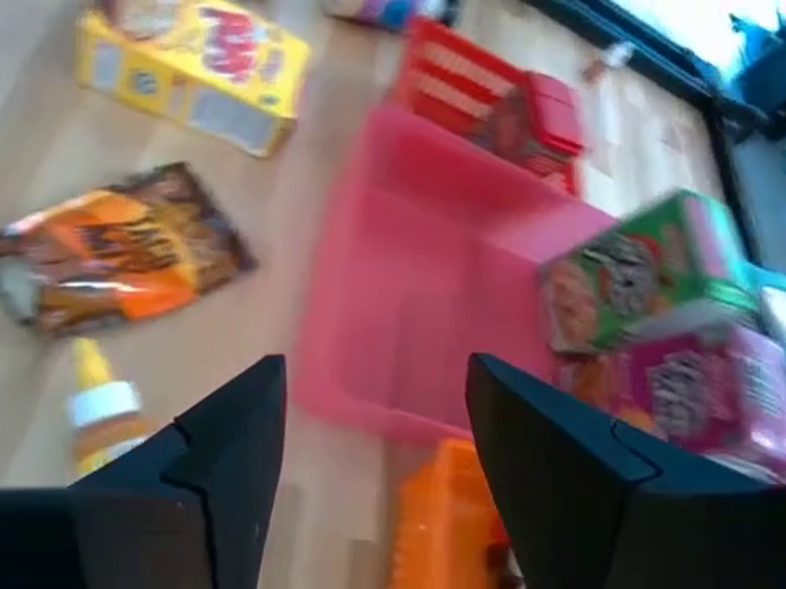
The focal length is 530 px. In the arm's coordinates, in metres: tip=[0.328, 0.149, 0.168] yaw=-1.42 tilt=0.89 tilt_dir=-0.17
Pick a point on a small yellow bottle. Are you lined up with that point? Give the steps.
Small yellow bottle: at (99, 409)
Going straight down, the gripper lands at: (224, 482)
Offset right in the image ≈ -0.061 m
Offset up in the image ≈ 0.022 m
Image right, in the arm's axes = (cos(yaw), sin(yaw)) = (cos(-1.42), sin(-1.42)) = (0.150, -0.989)
Image up, in the arm's axes = (-sin(yaw), cos(yaw)) = (0.989, 0.150)
Move = offset right × image right + offset up × image up = -0.061 × (0.150, -0.989) + 0.022 × (0.989, 0.150) = (0.013, 0.064) m
Target = tip + move = (0.328, 0.149) + (0.013, 0.064) = (0.341, 0.213) m
Length of the move = √(0.013² + 0.064²) = 0.065 m
Lined up (within 0.02 m)? 0.065 ≥ 0.02, so no
